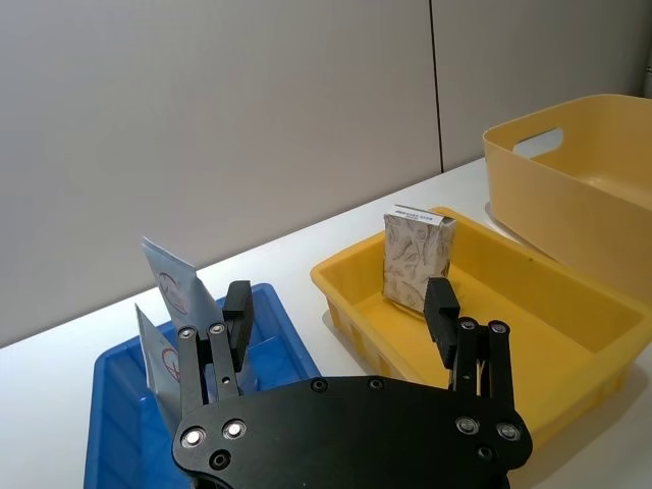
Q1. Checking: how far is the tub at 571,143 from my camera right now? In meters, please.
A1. Close to 0.559 m.

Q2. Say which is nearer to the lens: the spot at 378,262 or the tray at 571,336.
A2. That would be the tray at 571,336.

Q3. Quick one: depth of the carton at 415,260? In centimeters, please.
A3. Approximately 39.5 cm.

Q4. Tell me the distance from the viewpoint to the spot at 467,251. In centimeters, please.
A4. It's about 45.2 cm away.

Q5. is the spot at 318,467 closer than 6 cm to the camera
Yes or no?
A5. no

